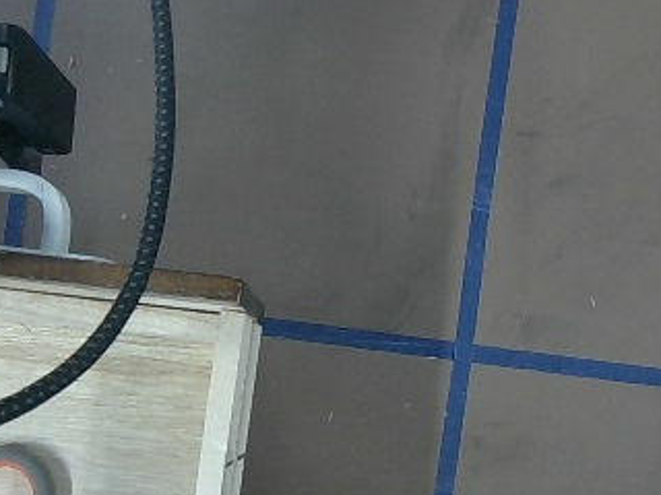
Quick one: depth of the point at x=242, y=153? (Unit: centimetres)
51.8 centimetres
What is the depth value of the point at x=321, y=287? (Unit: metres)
0.511 metres
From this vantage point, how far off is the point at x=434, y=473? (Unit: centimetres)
50.1 centimetres
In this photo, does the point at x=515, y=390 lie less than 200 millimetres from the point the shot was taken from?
No
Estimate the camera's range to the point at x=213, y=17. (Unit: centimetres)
52.3 centimetres
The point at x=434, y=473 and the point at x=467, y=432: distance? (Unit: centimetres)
2.8 centimetres
